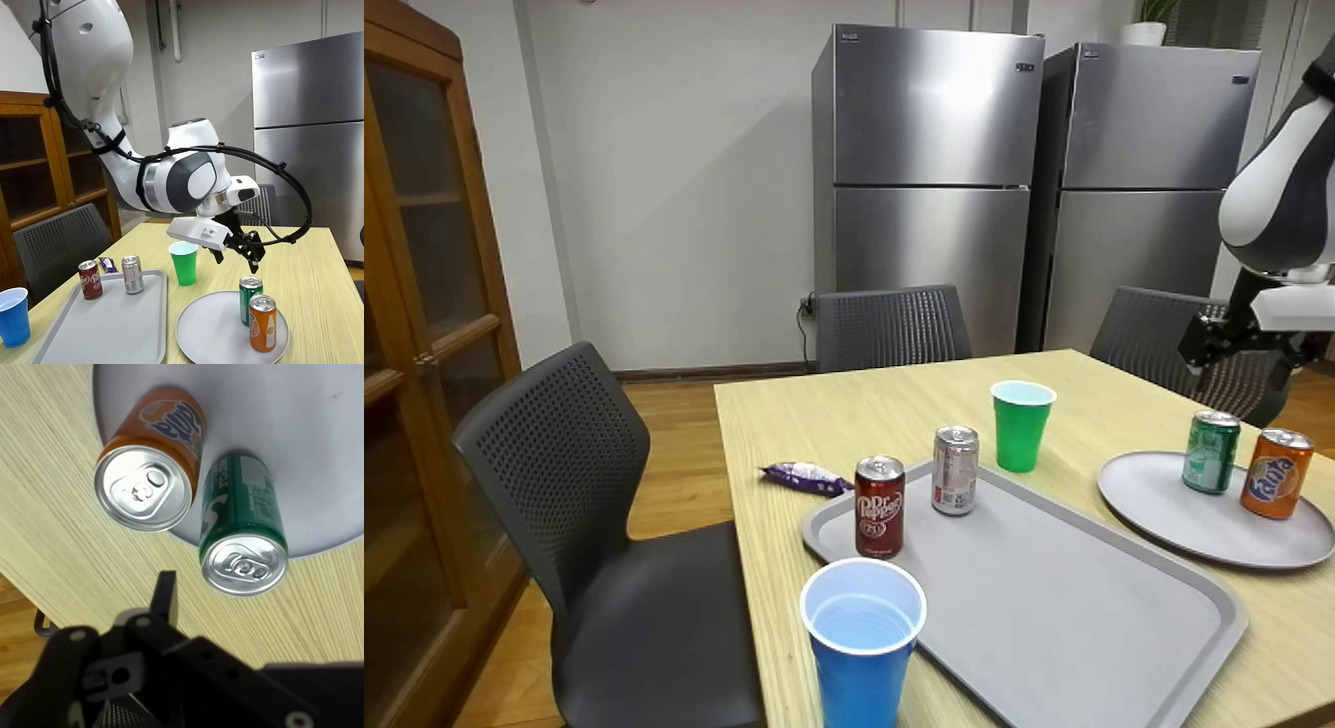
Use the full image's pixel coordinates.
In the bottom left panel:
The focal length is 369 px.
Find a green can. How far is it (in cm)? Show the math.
Location: (244, 505)
Edges: (201, 526), (281, 522)
Span in pixels = √((281 - 201)² + (526 - 522)²) = 80 px
True span ≈ 5.1 cm
Distance = focal length · true span / span in pixels = 369 · 5.1 / 80 = 23.5 cm
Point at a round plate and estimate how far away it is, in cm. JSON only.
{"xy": [350, 449], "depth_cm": 28.9}
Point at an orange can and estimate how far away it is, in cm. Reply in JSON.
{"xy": [155, 460], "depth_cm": 19.0}
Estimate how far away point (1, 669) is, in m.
1.747
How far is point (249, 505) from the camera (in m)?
0.232
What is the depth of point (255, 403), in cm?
27.0
